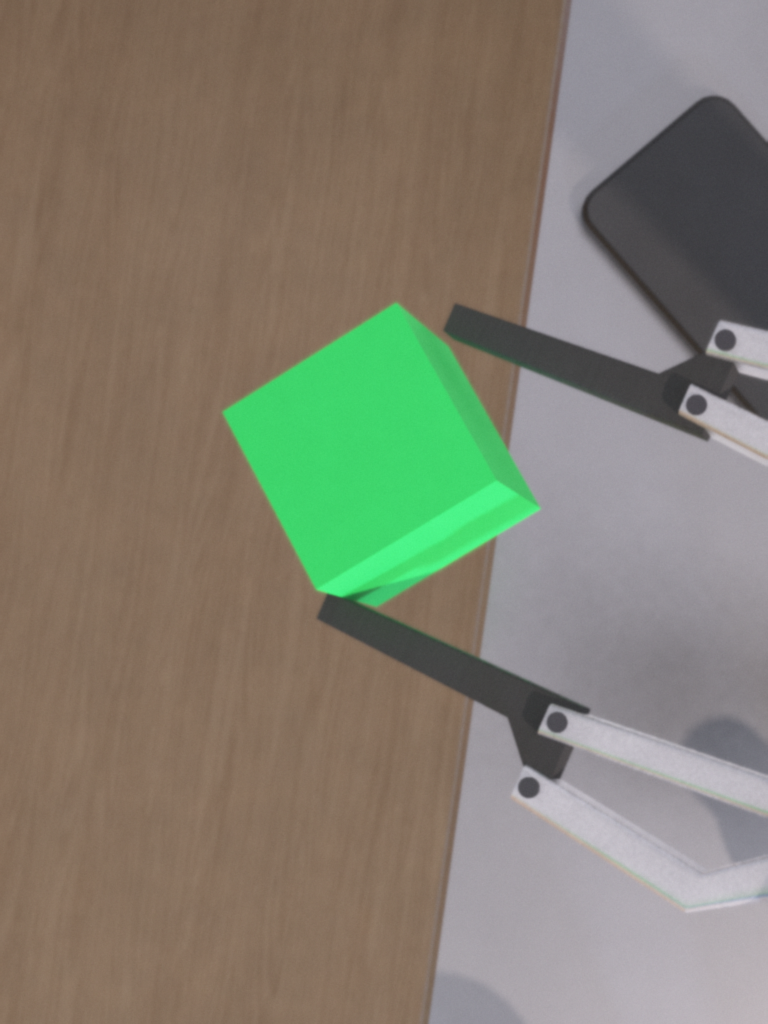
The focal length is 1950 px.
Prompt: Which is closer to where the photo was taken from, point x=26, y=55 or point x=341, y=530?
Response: Point x=341, y=530.

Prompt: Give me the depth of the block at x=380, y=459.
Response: 41.4 centimeters.

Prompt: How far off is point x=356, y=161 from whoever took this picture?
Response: 135.2 centimeters.

